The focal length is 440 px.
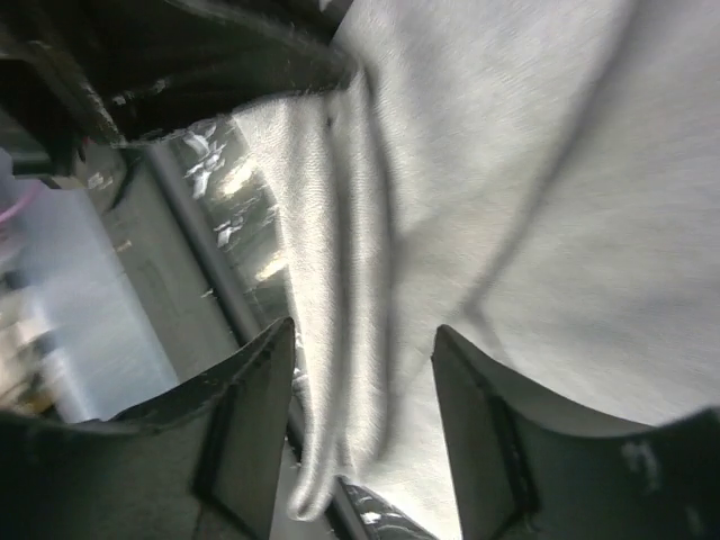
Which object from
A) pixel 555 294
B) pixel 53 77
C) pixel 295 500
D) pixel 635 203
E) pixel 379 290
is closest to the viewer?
pixel 53 77

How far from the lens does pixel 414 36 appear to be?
0.490ft

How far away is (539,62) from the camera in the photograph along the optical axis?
0.437 feet

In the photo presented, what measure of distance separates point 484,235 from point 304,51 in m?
0.088

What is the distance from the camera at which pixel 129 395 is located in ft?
1.589

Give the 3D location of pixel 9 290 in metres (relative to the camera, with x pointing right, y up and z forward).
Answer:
(-0.540, -0.024, 0.662)

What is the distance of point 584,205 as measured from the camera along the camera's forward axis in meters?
0.139

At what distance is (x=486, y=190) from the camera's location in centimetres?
15.5

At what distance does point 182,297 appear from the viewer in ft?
1.086

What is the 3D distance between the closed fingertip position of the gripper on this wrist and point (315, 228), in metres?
0.047

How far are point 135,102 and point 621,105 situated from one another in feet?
0.449

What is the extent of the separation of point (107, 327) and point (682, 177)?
1.665 ft

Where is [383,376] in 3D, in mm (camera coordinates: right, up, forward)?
(8, -43, 189)

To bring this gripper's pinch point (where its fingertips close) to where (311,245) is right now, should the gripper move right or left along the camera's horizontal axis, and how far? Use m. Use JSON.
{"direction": "left", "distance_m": 0.019}

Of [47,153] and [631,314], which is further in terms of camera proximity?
[631,314]

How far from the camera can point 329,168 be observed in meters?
0.165

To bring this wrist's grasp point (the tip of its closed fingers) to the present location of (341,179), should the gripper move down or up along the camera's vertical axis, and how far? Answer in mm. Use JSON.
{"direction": "up", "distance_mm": 55}

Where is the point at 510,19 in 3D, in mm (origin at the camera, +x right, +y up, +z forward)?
(45, 79, 135)

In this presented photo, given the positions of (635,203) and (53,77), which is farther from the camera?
(635,203)

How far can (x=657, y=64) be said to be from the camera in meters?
0.117

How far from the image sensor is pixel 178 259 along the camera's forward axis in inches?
12.61

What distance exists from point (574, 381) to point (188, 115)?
0.157m

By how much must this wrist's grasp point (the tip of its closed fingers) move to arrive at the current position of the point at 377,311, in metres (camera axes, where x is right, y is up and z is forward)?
(0.007, 0.005, 0.028)

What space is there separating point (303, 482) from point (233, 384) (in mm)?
155

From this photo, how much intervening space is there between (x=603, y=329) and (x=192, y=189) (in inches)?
9.62

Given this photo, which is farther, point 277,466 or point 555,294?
point 555,294

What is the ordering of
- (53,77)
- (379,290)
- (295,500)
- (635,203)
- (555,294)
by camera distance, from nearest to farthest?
(53,77) < (635,203) < (555,294) < (379,290) < (295,500)
